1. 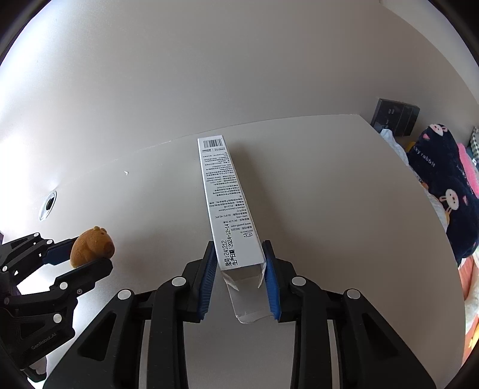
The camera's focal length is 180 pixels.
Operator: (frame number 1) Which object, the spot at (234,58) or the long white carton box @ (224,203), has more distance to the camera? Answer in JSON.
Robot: {"result": "spot at (234,58)"}
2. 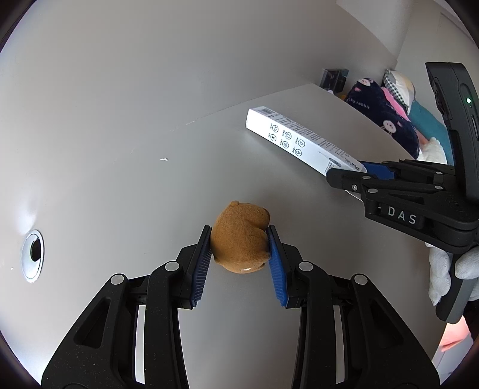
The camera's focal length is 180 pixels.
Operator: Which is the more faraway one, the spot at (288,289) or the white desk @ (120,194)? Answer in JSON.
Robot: {"result": "white desk @ (120,194)"}
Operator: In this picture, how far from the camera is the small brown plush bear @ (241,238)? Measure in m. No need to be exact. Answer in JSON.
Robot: {"result_m": 0.10}
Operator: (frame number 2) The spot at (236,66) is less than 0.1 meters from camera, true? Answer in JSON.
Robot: {"result": false}
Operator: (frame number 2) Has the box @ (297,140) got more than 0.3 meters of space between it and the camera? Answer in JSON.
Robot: {"result": false}
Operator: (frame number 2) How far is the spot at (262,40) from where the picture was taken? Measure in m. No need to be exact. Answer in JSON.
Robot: {"result_m": 0.19}
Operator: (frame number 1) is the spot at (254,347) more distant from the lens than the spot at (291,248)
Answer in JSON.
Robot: {"result": false}
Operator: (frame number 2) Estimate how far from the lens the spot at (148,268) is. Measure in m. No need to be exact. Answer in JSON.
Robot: {"result_m": 0.12}
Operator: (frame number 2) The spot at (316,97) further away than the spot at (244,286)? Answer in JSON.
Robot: {"result": true}
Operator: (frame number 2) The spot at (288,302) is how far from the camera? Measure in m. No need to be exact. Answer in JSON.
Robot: {"result_m": 0.06}
